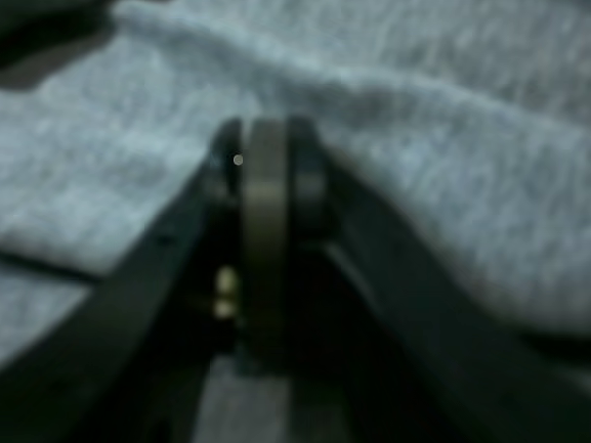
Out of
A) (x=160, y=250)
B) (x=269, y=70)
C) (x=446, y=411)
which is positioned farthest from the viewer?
(x=269, y=70)

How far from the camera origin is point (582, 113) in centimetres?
10.4

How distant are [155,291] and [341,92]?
0.060m

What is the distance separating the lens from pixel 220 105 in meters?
0.126

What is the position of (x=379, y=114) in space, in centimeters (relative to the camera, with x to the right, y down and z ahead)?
(1.7, -2.2, 11.2)

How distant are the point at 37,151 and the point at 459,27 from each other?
10.1 centimetres

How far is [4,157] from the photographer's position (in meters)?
0.137

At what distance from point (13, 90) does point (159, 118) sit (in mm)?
46

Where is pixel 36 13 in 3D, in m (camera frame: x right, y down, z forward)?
(-0.068, -0.054, 0.142)

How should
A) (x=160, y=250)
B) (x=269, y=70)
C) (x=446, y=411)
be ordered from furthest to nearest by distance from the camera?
(x=269, y=70)
(x=160, y=250)
(x=446, y=411)

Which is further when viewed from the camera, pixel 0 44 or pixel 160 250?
pixel 0 44

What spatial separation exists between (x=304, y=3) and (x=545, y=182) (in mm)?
63

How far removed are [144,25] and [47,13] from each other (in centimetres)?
3.1

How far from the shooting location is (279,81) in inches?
4.68

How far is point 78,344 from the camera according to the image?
0.063 metres

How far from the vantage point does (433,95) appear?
0.354 feet

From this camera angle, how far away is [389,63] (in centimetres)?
11.4

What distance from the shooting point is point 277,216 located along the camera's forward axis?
0.298ft

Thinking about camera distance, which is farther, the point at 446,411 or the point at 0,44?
the point at 0,44

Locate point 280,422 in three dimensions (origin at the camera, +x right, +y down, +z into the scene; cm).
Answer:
(-0.3, 3.8, 11.0)

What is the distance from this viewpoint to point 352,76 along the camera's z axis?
0.369ft

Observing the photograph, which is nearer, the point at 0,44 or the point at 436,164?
the point at 436,164
